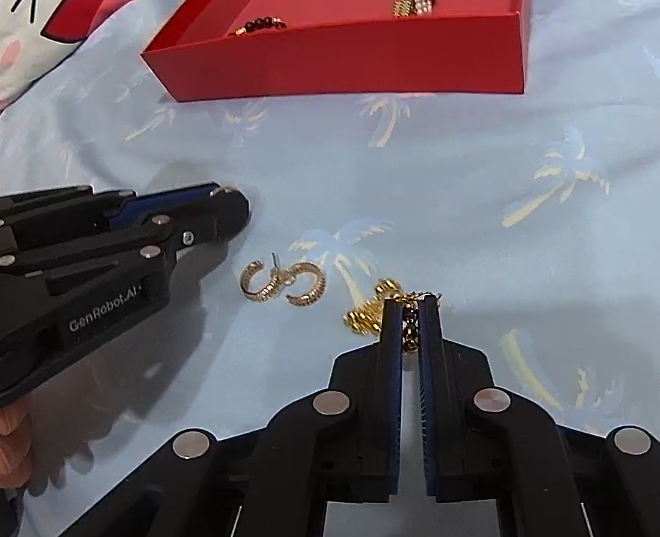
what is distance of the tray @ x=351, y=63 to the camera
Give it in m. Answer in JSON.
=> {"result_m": 0.213}
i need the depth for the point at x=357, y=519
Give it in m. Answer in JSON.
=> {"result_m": 0.123}
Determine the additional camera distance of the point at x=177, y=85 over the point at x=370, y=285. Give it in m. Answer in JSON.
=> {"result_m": 0.113}
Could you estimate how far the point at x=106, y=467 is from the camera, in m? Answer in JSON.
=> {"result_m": 0.160}
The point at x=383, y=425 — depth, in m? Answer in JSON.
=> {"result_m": 0.081}
